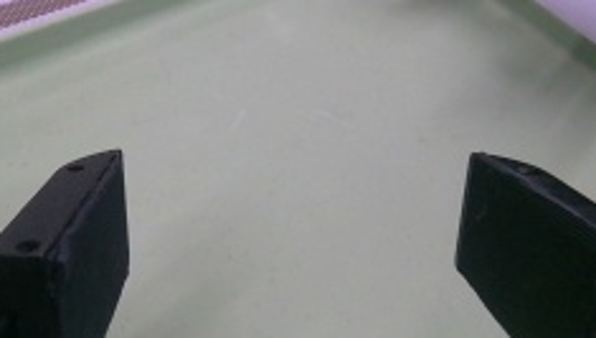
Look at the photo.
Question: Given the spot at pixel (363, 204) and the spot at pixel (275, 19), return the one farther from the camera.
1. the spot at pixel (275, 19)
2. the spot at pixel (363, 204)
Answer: 1.

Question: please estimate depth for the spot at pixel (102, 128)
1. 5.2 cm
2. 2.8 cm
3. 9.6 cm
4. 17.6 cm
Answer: 4.

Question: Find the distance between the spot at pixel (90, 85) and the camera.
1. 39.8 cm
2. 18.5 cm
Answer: 2.

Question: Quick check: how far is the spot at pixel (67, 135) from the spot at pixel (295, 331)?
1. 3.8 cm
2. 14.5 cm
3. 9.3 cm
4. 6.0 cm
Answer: 3.

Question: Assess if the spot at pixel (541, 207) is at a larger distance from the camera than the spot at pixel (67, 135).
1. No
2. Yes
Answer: 1.

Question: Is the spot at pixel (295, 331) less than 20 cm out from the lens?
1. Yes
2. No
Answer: 1.

